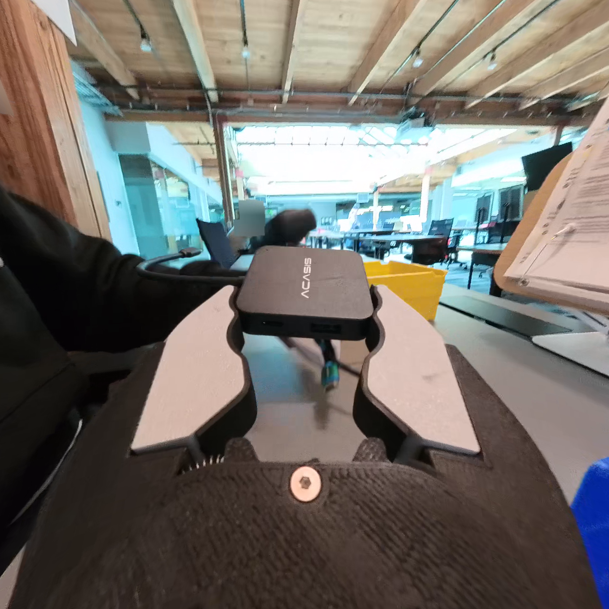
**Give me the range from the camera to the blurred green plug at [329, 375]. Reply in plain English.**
From where the picture was taken, the blurred green plug at [329, 375] is about 27.1 cm away.

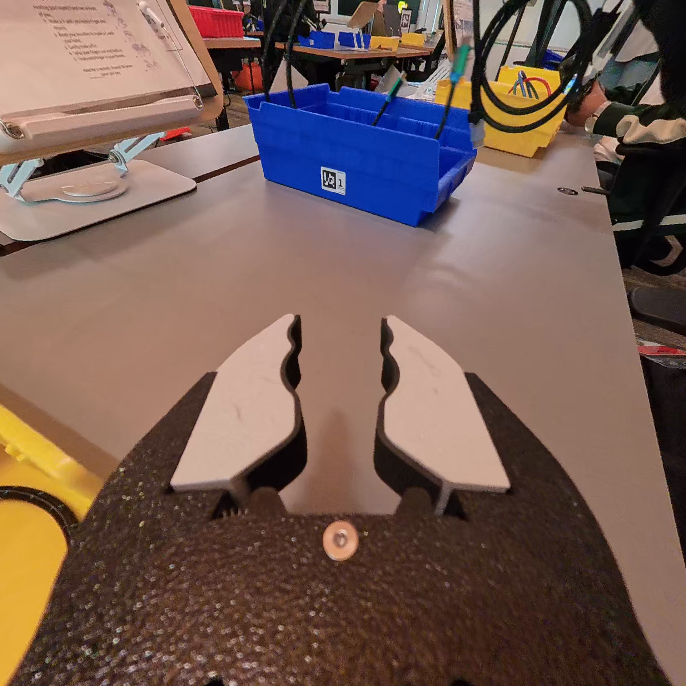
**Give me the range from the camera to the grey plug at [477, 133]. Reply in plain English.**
From where the picture was taken, the grey plug at [477, 133] is about 37.9 cm away.

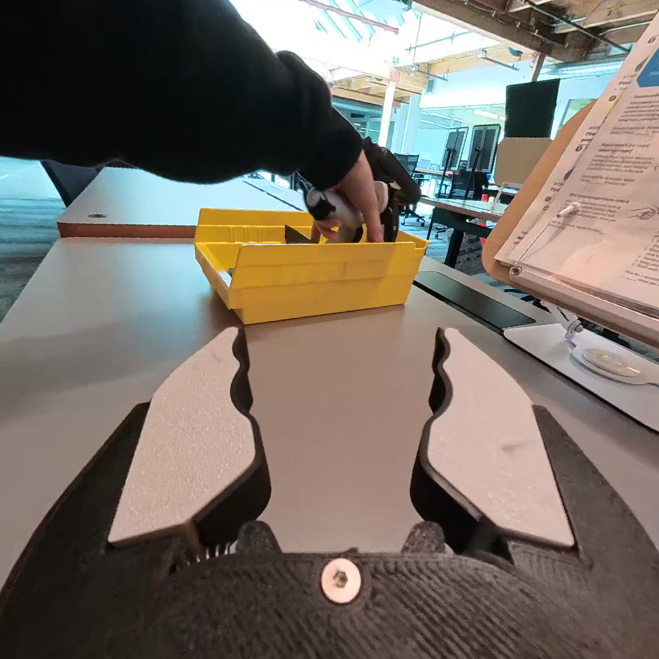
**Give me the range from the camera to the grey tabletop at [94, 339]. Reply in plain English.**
From where the picture was taken, the grey tabletop at [94, 339] is about 35.7 cm away.

